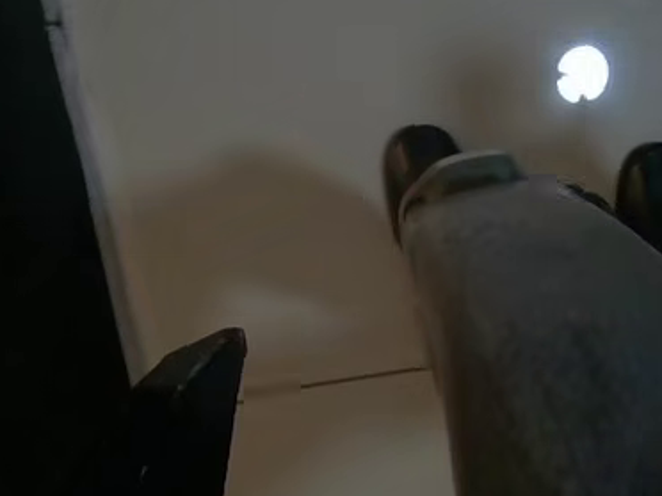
Work out whether the pale floor tiles at (378,127) or pixel (191,464) is the more distant one.
Answer: the pale floor tiles at (378,127)
Give the depth of pixel (556,70) relative to the camera.
Answer: 58.0 cm
Now determine: pixel (444,187) or pixel (613,148), which is farther from the camera?
Answer: pixel (613,148)
How far away from the viewer does pixel (282,390) sit?
Answer: 63.7 cm
At what distance from the camera does pixel (340,367) appear?
Answer: 63.1 cm
What's the as-the-crow-flies distance from the pale floor tiles at (378,127) to pixel (191,464)?
Answer: 52.3 cm
Could you estimate how far pixel (403,136) is from the camera?
Answer: 57.6 cm
